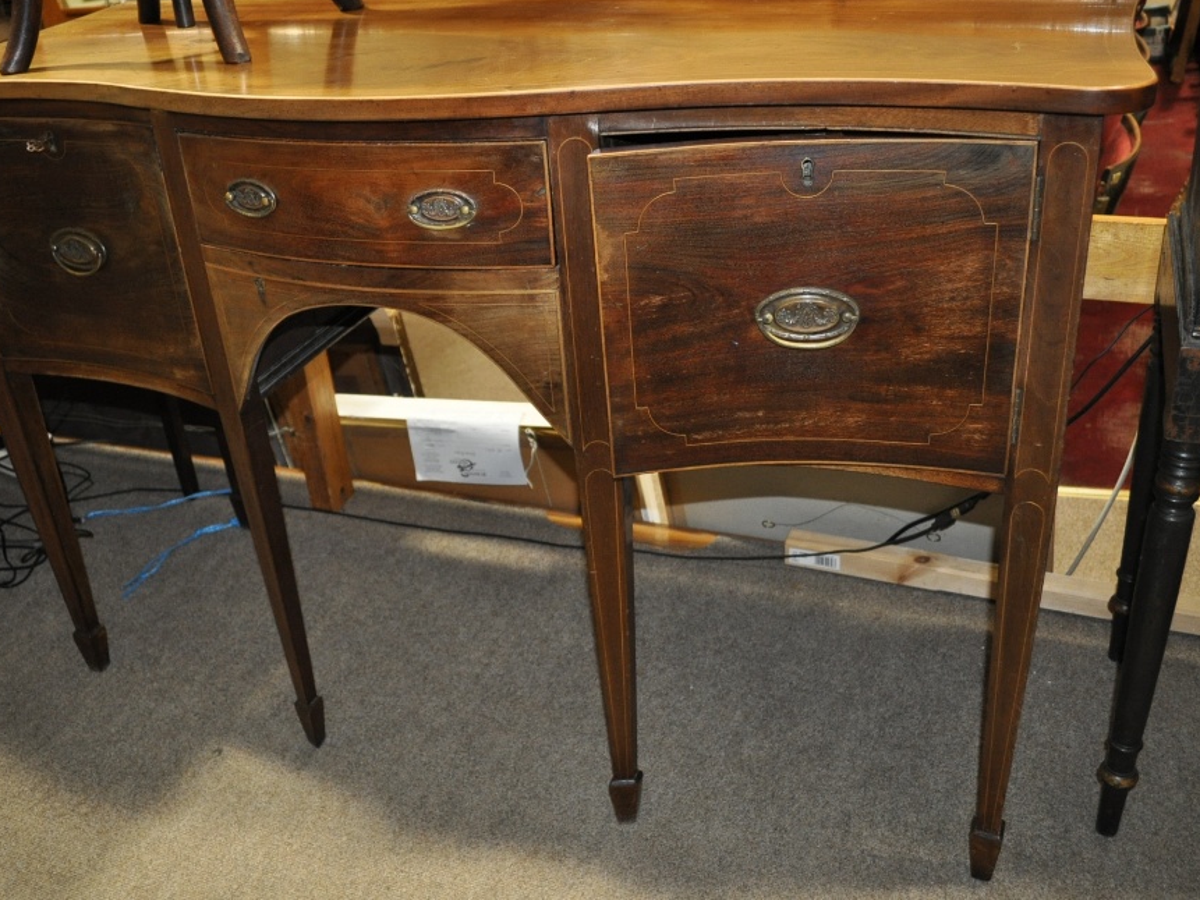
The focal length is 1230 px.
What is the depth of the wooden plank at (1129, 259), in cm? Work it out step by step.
Edges: (1128, 216), (1118, 302)
True size ≈ 9.6 cm
Size in pixels = √((1128 - 1118)² + (302 - 216)²) = 87 px
Distance = focal length · true size / size in pixels = 1230 · 9.6 / 87 = 135.7 cm
